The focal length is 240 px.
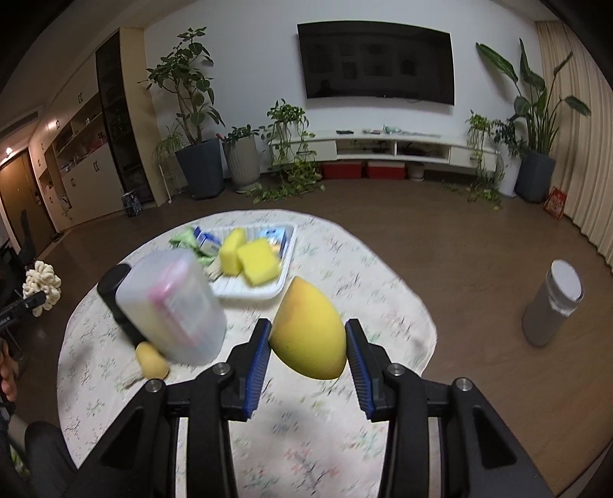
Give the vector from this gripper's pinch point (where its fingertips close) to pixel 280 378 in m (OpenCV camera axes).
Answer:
(-0.032, 0.093, 0.119)

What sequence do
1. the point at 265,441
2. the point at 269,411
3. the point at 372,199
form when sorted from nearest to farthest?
the point at 265,441 < the point at 269,411 < the point at 372,199

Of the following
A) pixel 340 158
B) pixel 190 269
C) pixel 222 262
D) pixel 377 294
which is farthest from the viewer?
pixel 340 158

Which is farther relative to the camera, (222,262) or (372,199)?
(372,199)

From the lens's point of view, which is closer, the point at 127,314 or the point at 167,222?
the point at 127,314

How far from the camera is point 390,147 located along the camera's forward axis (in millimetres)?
1690

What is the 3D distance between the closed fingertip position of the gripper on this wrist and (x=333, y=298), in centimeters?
20.9

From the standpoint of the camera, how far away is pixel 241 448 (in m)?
0.183

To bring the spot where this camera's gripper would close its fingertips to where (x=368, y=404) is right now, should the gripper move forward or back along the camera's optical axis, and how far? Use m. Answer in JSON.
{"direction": "back", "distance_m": 0.062}

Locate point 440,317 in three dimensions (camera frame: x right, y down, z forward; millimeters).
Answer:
(532, 203, 815)

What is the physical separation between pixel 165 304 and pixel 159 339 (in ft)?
0.228

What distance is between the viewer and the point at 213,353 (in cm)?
27.3

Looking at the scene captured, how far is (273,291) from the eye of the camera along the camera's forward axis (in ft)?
1.041

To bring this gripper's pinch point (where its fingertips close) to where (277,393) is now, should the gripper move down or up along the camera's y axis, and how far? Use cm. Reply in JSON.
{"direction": "down", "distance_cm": 10.6}

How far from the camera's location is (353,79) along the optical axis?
58.14 inches

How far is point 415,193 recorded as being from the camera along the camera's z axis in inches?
64.40

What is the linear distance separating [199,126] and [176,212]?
855 millimetres

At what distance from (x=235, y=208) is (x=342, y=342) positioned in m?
1.799

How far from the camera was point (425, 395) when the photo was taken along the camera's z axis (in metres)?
0.061

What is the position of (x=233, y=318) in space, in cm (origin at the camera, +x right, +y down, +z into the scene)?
(-10.7, 7.6, 32.6)

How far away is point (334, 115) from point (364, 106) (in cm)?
27.7

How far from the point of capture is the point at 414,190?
1684 mm

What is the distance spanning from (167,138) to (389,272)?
2.430 metres

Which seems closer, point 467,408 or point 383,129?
point 467,408

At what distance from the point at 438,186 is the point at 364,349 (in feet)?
6.939

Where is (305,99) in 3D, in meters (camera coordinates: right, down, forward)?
(-0.012, -1.456, 1.671)

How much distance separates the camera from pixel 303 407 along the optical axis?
218mm
